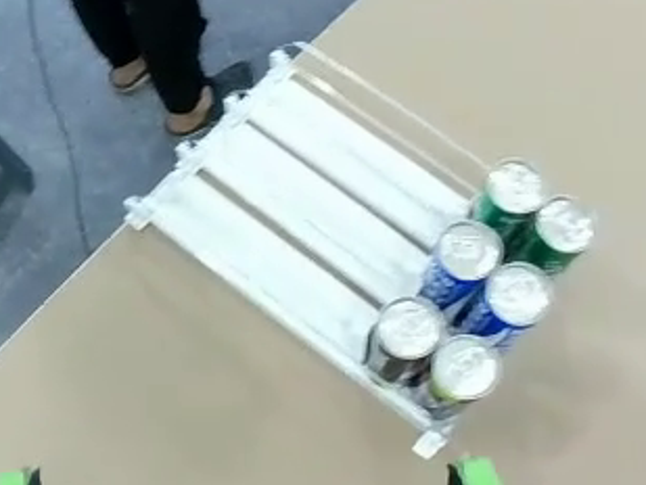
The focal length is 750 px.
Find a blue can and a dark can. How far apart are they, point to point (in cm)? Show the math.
Blue can: pixel (511, 306), depth ≈ 56.3 cm
Dark can: pixel (469, 249), depth ≈ 58.1 cm
Difference in the image plane ≈ 5.3 cm
Depth difference = 58.1 - 56.3 = 1.8 cm
Distance = √(difference in the image plane² + depth difference²) = √(5.3² + 1.8²) = 5.6 cm
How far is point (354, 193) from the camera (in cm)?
75.7
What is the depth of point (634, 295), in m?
0.707
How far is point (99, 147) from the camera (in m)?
1.848
